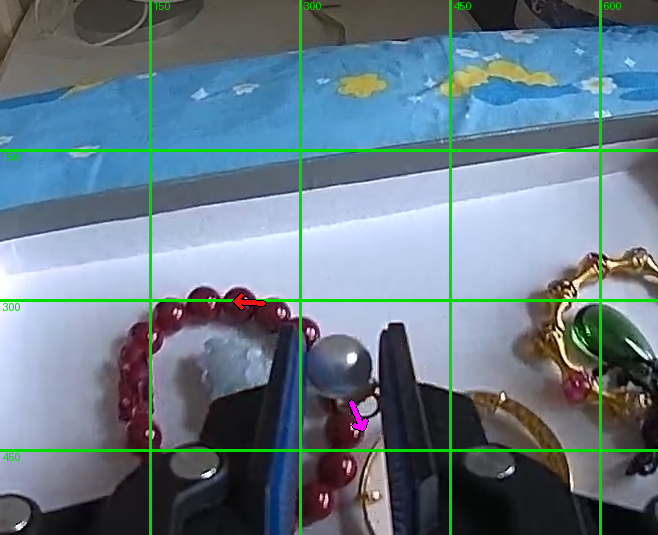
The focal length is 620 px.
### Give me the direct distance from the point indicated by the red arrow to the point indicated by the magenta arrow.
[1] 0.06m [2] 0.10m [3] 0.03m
[1] 0.06m

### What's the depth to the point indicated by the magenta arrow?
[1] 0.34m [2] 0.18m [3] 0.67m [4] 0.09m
[2] 0.18m

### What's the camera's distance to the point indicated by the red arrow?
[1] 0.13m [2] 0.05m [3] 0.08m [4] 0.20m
[4] 0.20m

